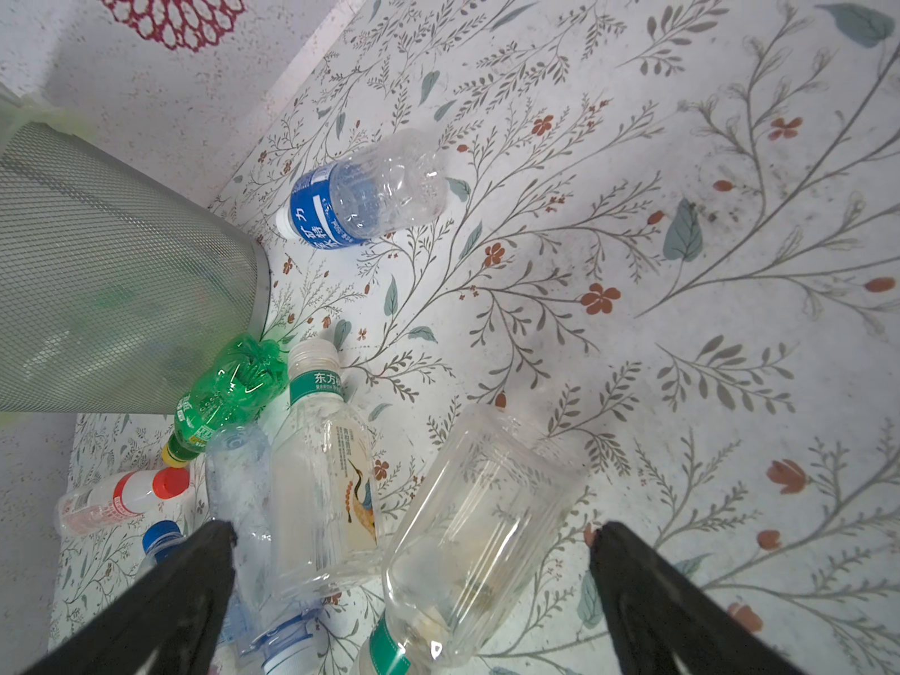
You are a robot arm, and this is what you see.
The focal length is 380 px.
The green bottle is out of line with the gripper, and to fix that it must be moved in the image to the right.
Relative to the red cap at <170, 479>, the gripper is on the right.
